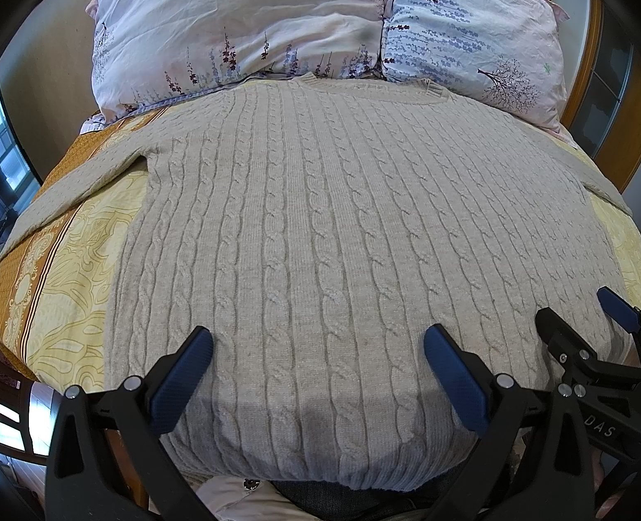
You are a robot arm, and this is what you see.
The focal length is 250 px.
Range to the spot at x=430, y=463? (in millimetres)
Looks like 76 millimetres.
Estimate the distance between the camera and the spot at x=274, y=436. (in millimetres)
I'd say 85 millimetres.
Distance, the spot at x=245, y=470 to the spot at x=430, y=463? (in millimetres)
Just about 79 millimetres.
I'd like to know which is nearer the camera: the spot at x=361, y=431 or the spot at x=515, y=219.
That's the spot at x=361, y=431.
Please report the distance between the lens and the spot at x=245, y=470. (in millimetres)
I'd say 76 millimetres.
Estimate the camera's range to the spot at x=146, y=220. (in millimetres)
Close to 147 millimetres.
